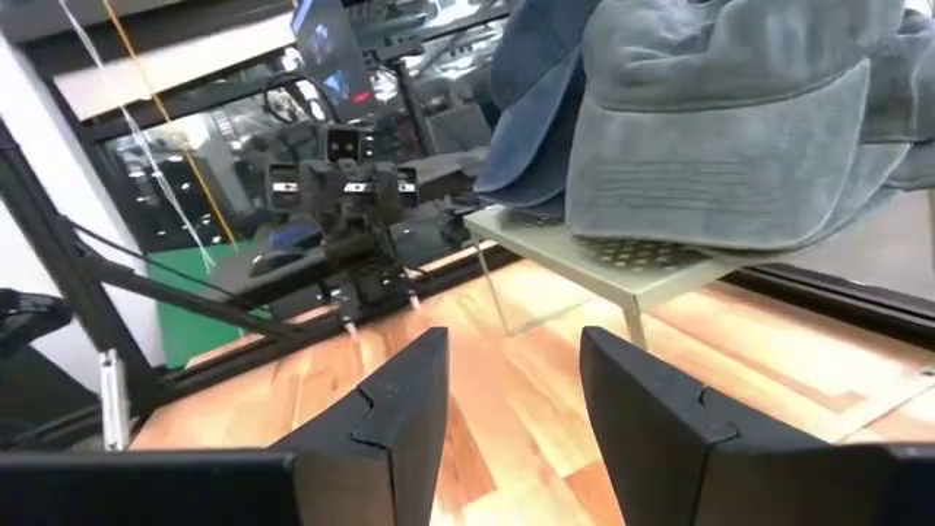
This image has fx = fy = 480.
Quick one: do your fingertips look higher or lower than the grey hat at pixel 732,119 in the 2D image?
In the 2D image, the fingertips appear lower than the grey hat at pixel 732,119.
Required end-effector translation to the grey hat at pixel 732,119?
Shift 12.0 cm right, 4.0 cm up and 15.7 cm forward.
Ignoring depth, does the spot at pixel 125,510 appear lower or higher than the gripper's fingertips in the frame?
The spot at pixel 125,510 is lower in the frame.
